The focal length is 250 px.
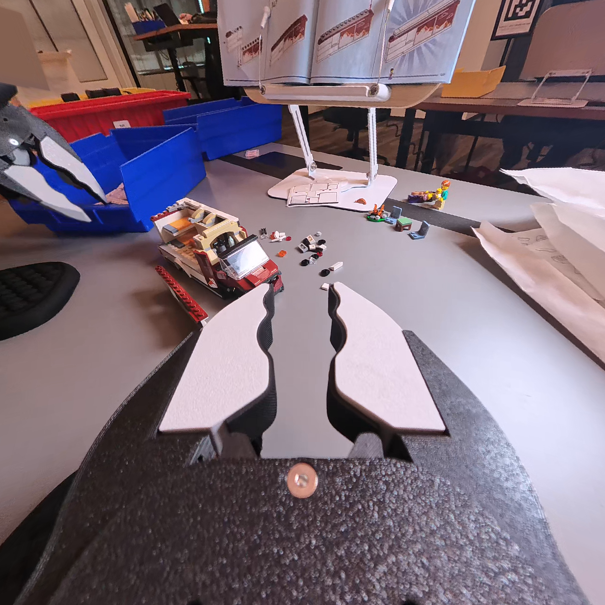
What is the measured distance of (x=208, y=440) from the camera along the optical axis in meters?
0.062

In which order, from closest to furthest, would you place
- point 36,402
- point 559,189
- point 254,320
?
1. point 254,320
2. point 36,402
3. point 559,189

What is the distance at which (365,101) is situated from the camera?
1.145ft

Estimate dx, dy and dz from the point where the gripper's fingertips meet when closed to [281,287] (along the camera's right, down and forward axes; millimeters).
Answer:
(-24, -9, 151)

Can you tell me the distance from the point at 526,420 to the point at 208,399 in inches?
8.92

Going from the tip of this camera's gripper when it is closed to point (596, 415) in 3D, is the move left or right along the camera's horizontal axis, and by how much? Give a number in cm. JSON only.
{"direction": "right", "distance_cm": 21.2}

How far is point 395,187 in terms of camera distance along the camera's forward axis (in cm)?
49.2

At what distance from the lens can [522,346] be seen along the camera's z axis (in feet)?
0.742

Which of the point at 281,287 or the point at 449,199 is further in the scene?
the point at 449,199

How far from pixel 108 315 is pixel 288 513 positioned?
1.081 feet

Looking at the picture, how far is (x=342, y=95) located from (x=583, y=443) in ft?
1.427

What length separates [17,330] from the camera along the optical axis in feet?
0.898

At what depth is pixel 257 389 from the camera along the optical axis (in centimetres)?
7.2

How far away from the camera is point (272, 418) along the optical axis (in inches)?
3.11

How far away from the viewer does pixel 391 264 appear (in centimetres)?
32.3

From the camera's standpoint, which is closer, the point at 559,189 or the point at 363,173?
the point at 559,189

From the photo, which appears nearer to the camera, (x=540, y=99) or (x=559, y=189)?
(x=559, y=189)

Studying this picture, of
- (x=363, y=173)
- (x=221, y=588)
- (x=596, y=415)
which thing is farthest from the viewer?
(x=363, y=173)

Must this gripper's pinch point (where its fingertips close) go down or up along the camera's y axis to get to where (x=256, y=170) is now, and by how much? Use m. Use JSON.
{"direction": "up", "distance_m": 0.315}

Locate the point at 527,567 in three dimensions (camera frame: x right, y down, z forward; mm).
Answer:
(35, 41, 40)

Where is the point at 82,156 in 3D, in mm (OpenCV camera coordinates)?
(-443, -294, 512)

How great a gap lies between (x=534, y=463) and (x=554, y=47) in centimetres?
170.6

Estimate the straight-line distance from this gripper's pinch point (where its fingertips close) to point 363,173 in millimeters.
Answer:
499

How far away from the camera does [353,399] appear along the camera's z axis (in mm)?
69

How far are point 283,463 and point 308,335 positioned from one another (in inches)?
7.85

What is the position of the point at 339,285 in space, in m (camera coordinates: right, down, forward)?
(0.018, -0.008, 0.123)

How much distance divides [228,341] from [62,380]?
24.8cm
